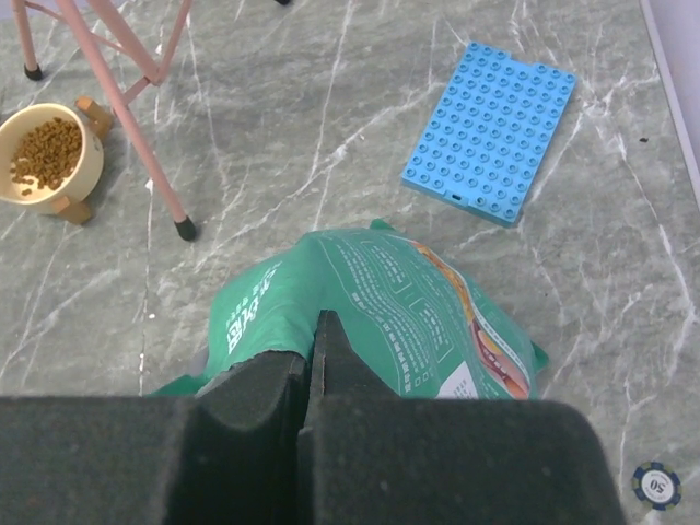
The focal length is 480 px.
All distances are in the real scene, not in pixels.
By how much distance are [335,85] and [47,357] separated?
0.46m

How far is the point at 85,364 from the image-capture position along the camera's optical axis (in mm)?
514

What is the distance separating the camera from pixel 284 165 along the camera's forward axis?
55.6 cm

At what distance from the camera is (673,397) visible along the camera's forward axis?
1.499 feet

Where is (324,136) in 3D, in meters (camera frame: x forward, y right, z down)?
(0.561, -0.031, -0.150)

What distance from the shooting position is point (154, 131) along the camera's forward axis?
0.58 meters

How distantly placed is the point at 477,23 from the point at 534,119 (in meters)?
0.16

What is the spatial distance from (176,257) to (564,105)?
0.47 meters

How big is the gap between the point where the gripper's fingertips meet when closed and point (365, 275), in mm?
37

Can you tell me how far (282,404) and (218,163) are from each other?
0.53 metres

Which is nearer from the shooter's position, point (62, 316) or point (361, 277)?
point (361, 277)

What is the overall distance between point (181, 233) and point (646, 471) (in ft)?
1.71

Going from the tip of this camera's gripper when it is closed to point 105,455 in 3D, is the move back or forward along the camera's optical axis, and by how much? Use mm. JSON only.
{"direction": "back", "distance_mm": 119}

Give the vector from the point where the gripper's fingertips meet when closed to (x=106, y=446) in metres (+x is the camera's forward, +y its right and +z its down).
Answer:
(-0.118, -0.005, -0.006)

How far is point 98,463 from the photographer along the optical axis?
0.099 feet

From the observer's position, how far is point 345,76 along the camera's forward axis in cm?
58.1

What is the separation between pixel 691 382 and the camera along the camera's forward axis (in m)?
0.46

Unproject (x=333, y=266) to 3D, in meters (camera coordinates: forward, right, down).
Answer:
(0.171, -0.006, 0.001)

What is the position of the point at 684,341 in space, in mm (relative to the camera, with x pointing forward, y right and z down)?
(469, 325, 77)

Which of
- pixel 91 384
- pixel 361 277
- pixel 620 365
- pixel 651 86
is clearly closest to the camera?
pixel 361 277

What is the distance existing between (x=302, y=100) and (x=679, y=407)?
1.686 ft

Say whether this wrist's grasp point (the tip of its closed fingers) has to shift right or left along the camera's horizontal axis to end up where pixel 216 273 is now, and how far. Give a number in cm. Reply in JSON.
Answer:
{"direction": "left", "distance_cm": 14.0}

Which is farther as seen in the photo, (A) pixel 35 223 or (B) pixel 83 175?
(A) pixel 35 223

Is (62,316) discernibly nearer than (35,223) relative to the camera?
Yes

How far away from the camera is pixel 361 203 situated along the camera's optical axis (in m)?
0.54

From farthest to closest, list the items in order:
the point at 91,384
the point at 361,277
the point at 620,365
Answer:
the point at 91,384
the point at 620,365
the point at 361,277

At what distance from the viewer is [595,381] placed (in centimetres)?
46.6
